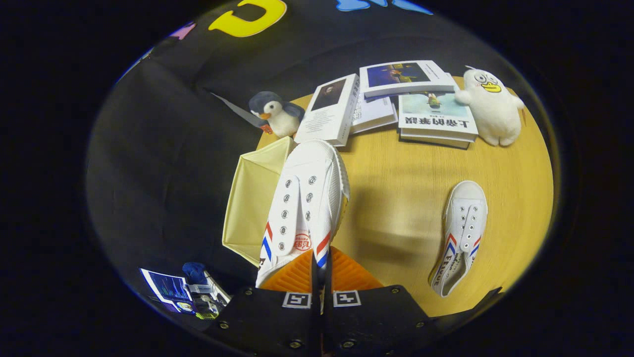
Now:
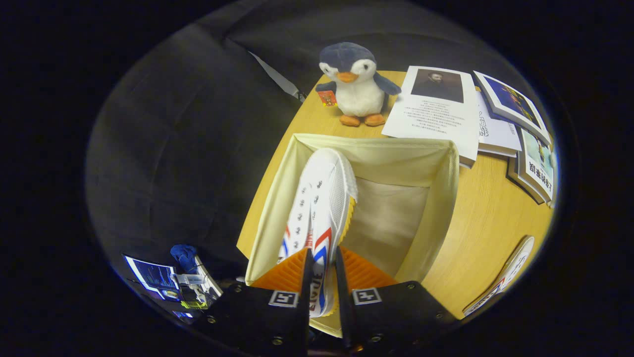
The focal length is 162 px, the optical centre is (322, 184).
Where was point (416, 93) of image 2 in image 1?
[313, 109]
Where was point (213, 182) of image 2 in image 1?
[209, 205]
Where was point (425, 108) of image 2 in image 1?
[315, 118]
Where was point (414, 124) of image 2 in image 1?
[307, 131]
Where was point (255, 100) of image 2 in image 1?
[230, 137]
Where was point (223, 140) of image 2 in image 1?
[211, 172]
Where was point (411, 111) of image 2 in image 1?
[307, 123]
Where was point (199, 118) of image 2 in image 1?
[191, 156]
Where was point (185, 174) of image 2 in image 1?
[187, 201]
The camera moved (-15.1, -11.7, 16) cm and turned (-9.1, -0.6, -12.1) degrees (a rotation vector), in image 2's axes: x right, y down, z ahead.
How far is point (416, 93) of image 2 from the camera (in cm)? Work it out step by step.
Same point in image 1: (313, 109)
Lens distortion: too large to triangulate
Estimated depth ≈ 24.1 cm
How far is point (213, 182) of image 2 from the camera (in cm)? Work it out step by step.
Same point in image 1: (209, 205)
Lens distortion: too large to triangulate
Estimated depth ≈ 68.0 cm
